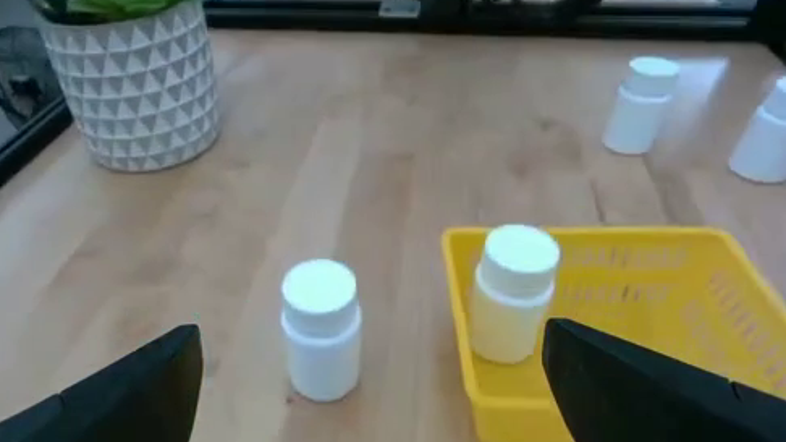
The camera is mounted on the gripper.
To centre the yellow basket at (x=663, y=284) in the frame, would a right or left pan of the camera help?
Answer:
Right
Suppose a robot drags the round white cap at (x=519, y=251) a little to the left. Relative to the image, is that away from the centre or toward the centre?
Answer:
Toward the centre
